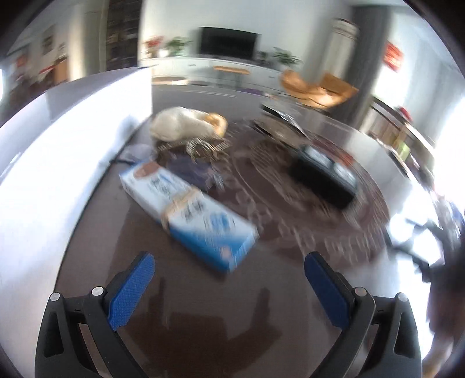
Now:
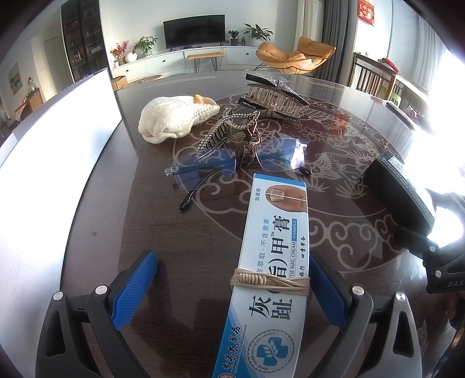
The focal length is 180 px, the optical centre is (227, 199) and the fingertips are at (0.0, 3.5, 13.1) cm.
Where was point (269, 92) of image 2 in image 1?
[278, 123]
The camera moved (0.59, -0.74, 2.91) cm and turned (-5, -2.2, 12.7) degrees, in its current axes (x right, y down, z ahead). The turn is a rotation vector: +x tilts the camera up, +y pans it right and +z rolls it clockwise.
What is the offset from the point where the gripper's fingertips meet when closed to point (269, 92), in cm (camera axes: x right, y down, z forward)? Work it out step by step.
Same point in image 1: (278, 123)
Lens distortion: too large to triangulate
Depth ≈ 17.8 cm
Right of the camera ≈ 4.8 cm
Down from the camera ≈ -12.4 cm
Offset = (right, down, depth) - fingertips = (4.8, -12.4, 17.8) - (0.0, 3.5, 13.1) = (4.8, -15.9, 4.7) cm
Would closing now pinch that exact spot? no
